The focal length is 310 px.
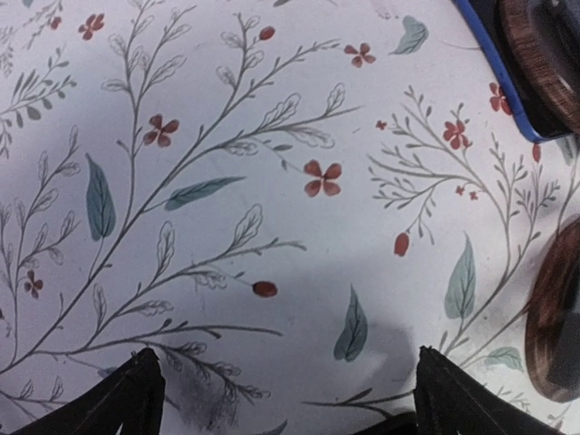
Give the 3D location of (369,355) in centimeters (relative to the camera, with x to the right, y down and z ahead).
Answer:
(2.9, 5.0, 9.8)

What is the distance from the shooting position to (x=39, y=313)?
0.321 ft

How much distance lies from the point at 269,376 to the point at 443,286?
0.070 metres

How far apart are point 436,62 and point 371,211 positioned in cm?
7.3

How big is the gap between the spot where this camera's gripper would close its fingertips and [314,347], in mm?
12

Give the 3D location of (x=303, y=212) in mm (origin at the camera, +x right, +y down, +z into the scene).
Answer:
(5, 0, 103)

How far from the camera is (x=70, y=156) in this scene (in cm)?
10.5

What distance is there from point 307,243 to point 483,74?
109 mm

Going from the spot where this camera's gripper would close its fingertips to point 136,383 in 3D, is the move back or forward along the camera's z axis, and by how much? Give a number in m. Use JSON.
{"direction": "back", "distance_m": 0.019}

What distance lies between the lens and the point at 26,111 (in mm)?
108

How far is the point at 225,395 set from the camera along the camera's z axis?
0.096m

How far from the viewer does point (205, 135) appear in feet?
0.348

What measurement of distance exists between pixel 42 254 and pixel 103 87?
75 millimetres

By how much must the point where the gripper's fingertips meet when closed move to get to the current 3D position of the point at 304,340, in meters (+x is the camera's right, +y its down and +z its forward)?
(0.006, -0.009, 0.005)

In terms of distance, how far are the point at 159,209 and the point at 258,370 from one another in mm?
66

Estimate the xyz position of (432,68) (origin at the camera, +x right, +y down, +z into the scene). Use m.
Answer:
(0.061, -0.061, 0.110)

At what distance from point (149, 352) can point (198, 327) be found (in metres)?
0.019

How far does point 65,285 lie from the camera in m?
0.100

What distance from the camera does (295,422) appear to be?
0.095 m

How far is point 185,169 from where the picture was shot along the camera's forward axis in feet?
0.344

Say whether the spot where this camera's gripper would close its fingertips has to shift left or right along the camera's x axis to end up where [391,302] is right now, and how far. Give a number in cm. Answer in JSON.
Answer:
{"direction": "right", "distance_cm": 3.6}

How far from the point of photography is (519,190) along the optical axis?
4.14 inches
